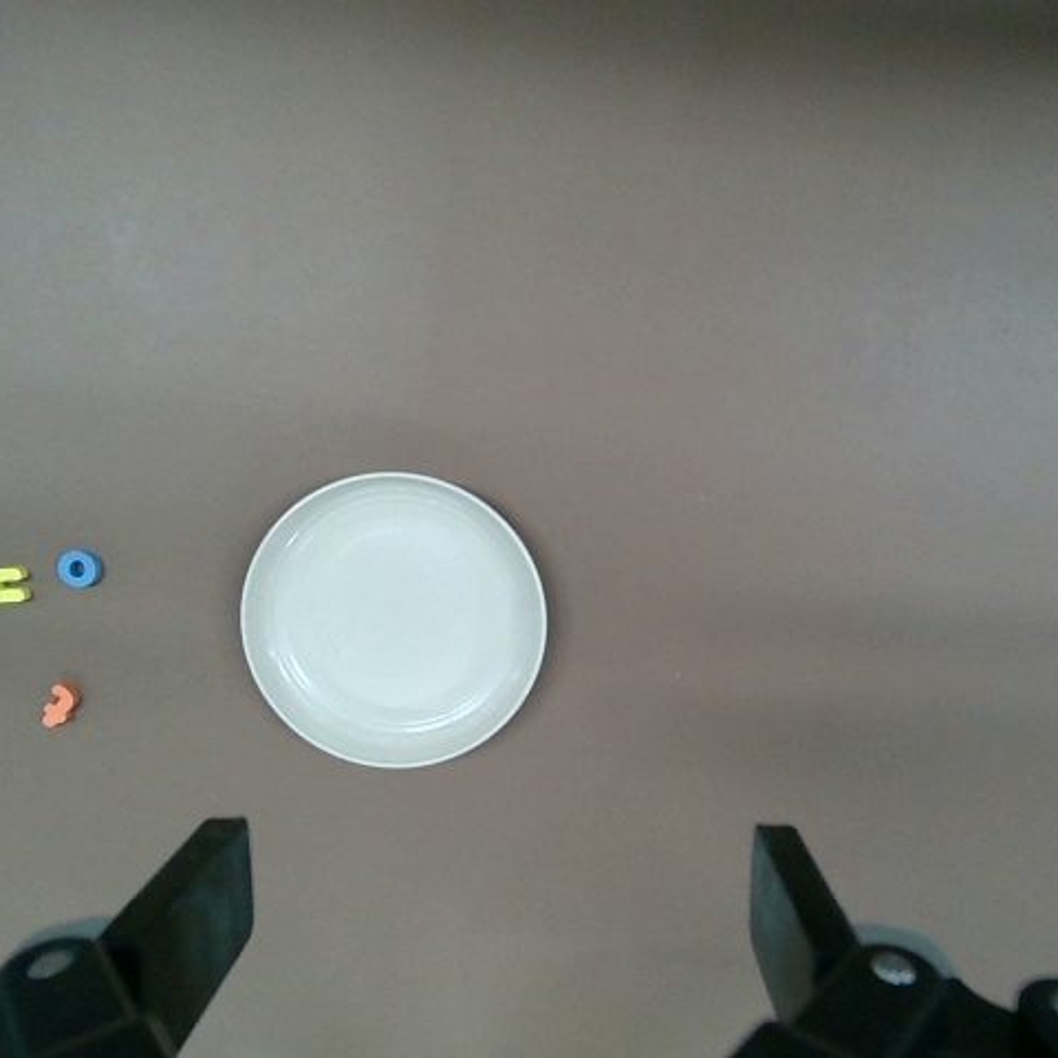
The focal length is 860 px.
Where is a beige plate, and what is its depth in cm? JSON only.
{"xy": [393, 618], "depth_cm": 57.4}
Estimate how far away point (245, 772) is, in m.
0.595
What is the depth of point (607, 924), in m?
0.613
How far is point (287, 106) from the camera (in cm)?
52.9
